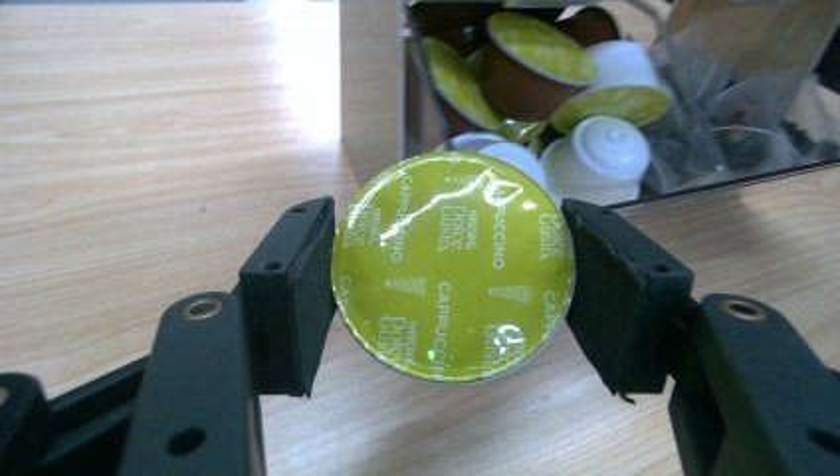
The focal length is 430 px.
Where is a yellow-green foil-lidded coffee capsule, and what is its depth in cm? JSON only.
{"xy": [452, 254], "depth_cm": 8.6}
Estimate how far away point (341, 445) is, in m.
0.167
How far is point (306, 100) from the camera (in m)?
0.322
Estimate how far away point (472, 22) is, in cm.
20.7
